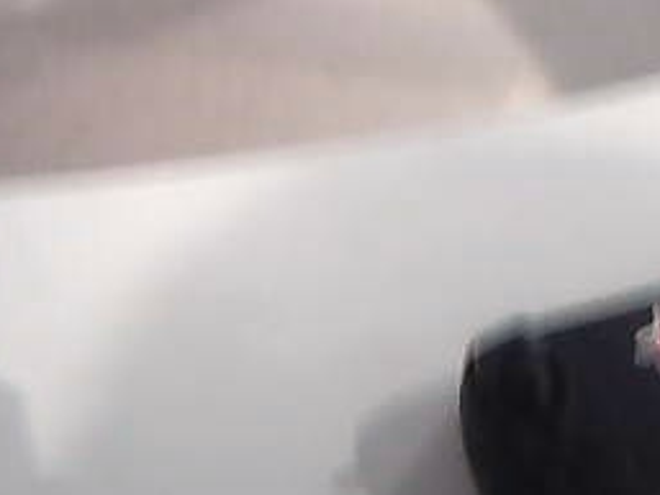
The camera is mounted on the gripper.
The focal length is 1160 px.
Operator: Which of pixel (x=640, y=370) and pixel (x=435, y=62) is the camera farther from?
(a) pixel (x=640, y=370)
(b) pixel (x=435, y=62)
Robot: (b)
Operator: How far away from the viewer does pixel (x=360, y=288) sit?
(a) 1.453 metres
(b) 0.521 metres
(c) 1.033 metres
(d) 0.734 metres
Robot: (b)
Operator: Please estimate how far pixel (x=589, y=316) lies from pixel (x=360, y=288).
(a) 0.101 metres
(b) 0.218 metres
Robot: (a)
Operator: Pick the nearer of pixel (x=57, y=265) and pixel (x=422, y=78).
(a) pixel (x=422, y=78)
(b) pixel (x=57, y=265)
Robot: (b)
